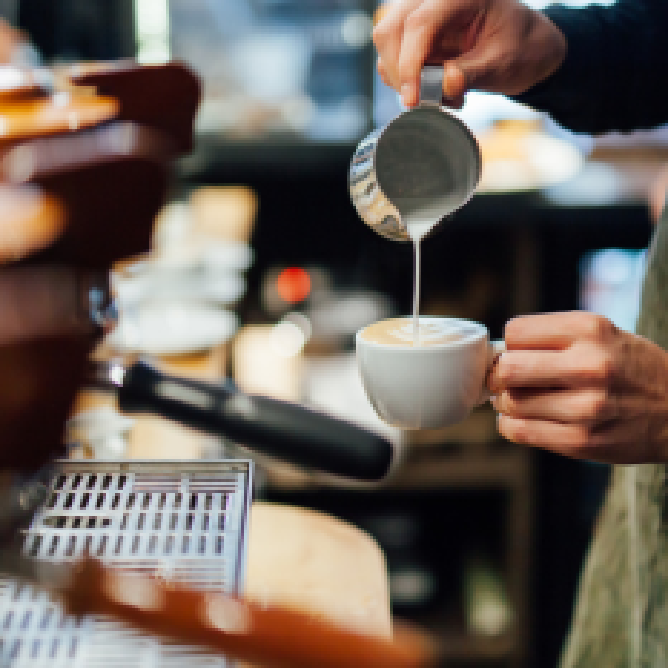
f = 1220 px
### Tell me the distance from the viewpoint to the spot at pixel (21, 331). I need it in cm.
about 44.5 centimetres

### Please report how much more distance separates the camera from the white ceramic cup at (428, 377) than from the portafilter black handle at (259, 422). I need it in cm.
about 12.1 centimetres

### Camera-to-spot at pixel (167, 81) range in cm?
about 68.0 centimetres

### What depth does the camera see the stainless steel milk pitcher at in cm?
about 78.4 centimetres

### What depth would a depth sensor at the camera report for the spot at pixel (614, 87) in cm?
about 97.2 centimetres

### Estimate how far from the lens the spot at pixel (534, 394) is. I need it in cm.
about 71.6 centimetres

### Between the stainless steel milk pitcher at (414, 164) and the white ceramic cup at (428, 377), how far is it in cm?
about 15.6 centimetres

